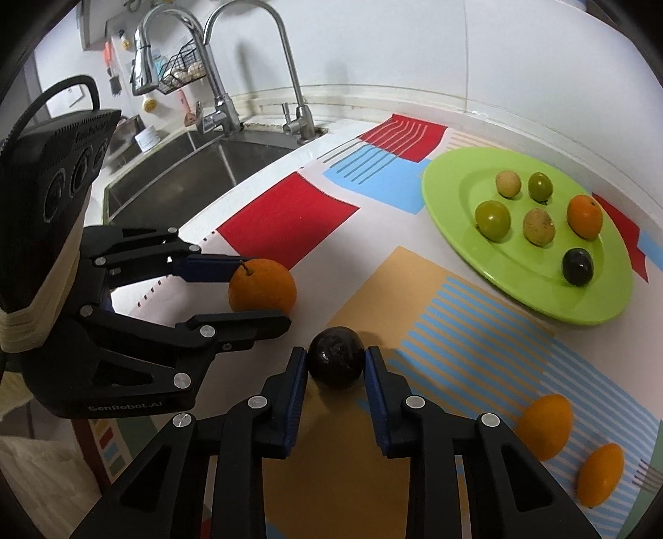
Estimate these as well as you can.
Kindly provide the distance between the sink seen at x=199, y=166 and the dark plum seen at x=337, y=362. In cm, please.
About 50.0 cm, straight-line.
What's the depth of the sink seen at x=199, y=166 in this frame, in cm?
Looks like 42.1 cm.
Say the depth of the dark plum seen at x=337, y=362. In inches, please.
I'd estimate 4.0 in.
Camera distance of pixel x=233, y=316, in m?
That's 0.112 m.
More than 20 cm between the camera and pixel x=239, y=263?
Nope
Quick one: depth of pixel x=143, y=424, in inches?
Around 4.7 in.
